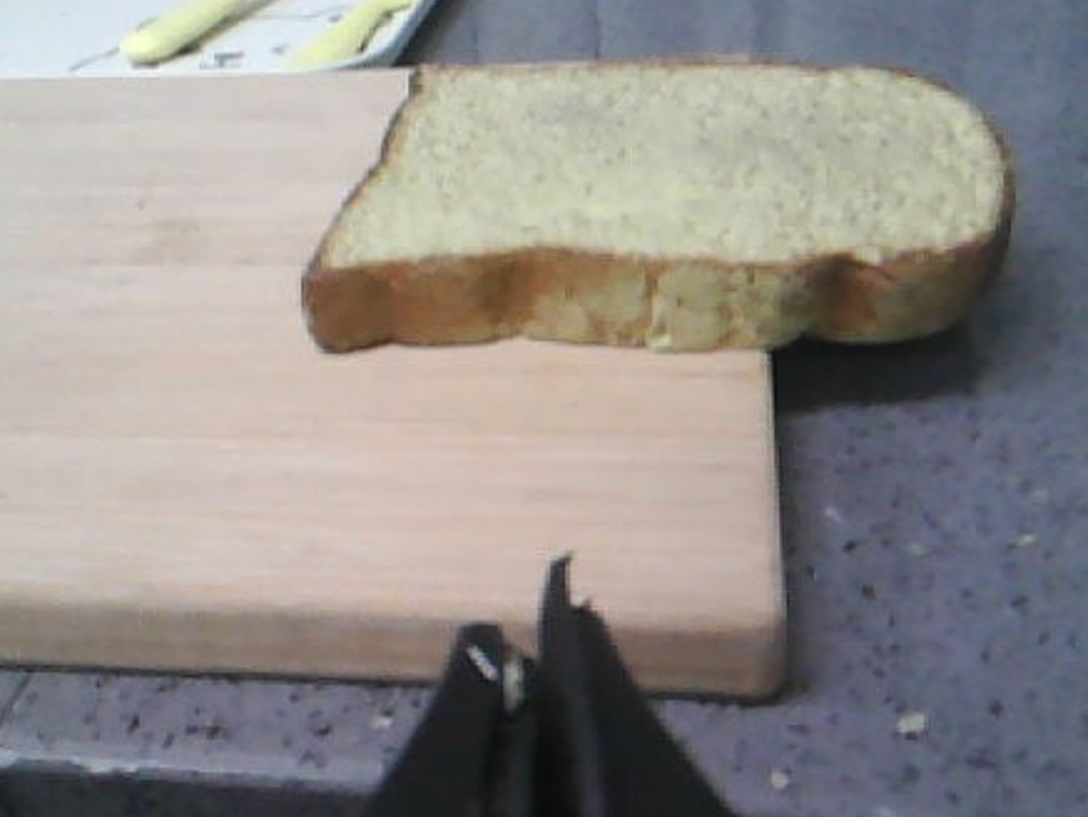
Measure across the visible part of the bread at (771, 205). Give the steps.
True span ≈ 13.9 cm
Opposite edges: (344, 205), (1009, 205)
Apparent span = 1009 − 344 = 665 px
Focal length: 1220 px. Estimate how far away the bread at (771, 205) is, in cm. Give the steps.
Depth = focal length × true span ÷ apparent span = 1220 × 13.9 ÷ 665 = 25.5 cm
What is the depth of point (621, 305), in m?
0.24
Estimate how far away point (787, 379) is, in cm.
26.1
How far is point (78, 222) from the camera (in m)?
0.31
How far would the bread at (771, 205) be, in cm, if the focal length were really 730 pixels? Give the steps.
Depth = focal length × true span ÷ apparent span = 730 × 13.9 ÷ 665 = 15.3 cm
